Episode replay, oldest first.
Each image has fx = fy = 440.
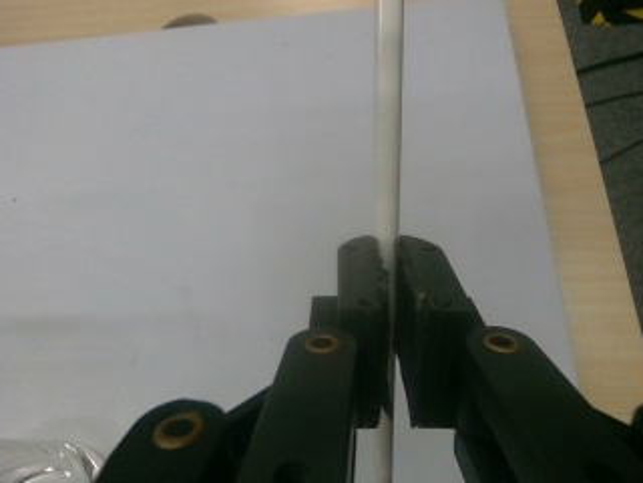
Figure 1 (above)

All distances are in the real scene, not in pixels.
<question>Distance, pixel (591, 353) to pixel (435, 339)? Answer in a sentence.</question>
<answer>From pixel (591, 353) to pixel (435, 339) it is 161 millimeters.</answer>
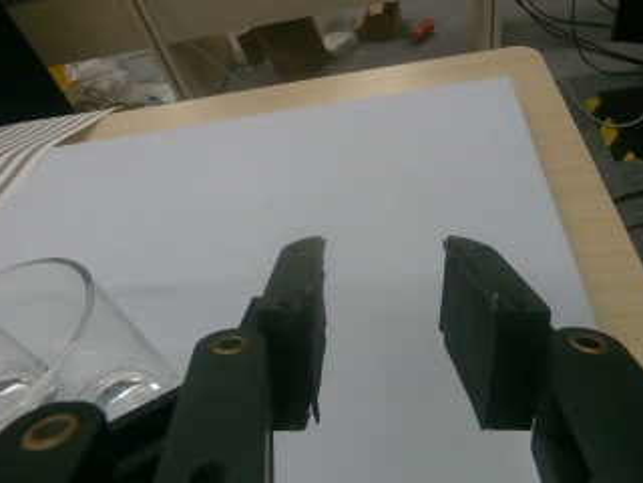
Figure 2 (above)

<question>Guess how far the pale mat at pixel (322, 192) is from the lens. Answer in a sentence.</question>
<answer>The z-distance from the camera to the pale mat at pixel (322, 192) is 301 millimeters.</answer>
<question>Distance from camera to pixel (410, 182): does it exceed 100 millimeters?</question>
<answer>yes</answer>
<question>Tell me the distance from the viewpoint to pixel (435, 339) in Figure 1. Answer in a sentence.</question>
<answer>The depth of pixel (435, 339) in Figure 1 is 72 millimeters.</answer>
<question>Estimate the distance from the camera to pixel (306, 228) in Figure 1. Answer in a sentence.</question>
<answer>Pixel (306, 228) in Figure 1 appears at a camera distance of 219 millimeters.</answer>
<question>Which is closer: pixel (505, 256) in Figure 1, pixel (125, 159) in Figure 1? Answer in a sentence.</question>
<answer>Between pixel (125, 159) in Figure 1 and pixel (505, 256) in Figure 1, the nearer to the camera turns out to be pixel (505, 256) in Figure 1.</answer>
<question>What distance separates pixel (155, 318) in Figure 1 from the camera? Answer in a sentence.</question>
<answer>The camera sees pixel (155, 318) in Figure 1 at a depth of 214 millimeters.</answer>
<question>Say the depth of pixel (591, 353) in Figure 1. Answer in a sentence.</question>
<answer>The range from the camera to pixel (591, 353) in Figure 1 is 191 millimeters.</answer>
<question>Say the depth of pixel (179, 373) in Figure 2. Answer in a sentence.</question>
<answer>In camera coordinates, pixel (179, 373) in Figure 2 has a depth of 230 millimeters.</answer>
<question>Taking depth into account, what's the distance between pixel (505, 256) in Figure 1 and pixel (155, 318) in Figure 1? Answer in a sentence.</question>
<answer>Going straight from pixel (505, 256) in Figure 1 to pixel (155, 318) in Figure 1 covers 168 millimeters.</answer>
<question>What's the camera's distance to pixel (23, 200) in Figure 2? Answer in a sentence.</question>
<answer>The camera sees pixel (23, 200) in Figure 2 at a depth of 396 millimeters.</answer>
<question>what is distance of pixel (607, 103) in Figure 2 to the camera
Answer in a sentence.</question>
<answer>From the lens, pixel (607, 103) in Figure 2 is about 1316 millimeters away.</answer>
